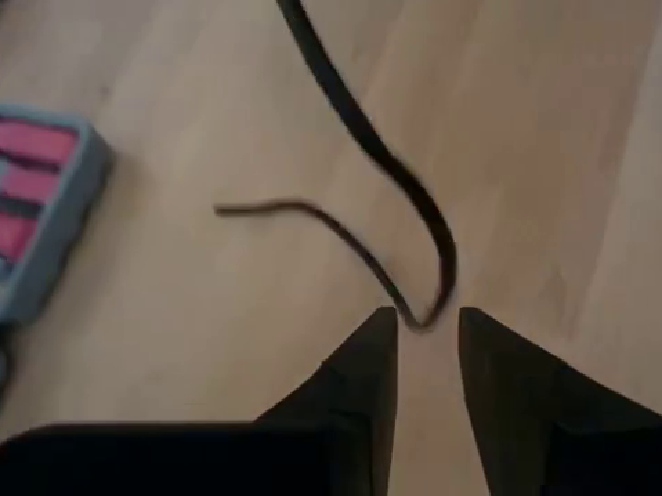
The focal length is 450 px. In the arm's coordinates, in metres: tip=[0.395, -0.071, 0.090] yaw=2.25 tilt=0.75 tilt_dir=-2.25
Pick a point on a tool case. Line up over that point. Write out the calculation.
Tool case: at (25, 156)
Going straight down, the gripper lands at: (451, 373)
Gap right in the picture ≈ -0.246 m
Gap up in the picture ≈ 0.129 m
Picture right, in the arm's axes = (cos(yaw), sin(yaw)) = (cos(2.25), sin(2.25)) = (-0.628, 0.778)
Picture up, in the arm's axes = (-sin(yaw), cos(yaw)) = (-0.778, -0.628)
Move = gap right * picture right + gap up * picture up = -0.246 * (-0.628, 0.778) + 0.129 * (-0.778, -0.628) = (0.054, -0.272) m
New position = tip + move = (0.395, -0.071) + (0.054, -0.272) = (0.449, -0.343) m
Length of the move = sqrt(0.054^2 + (-0.272)^2) = 0.277 m
Lined up before moving (within 0.02 m)? 0.277 >= 0.02, so no
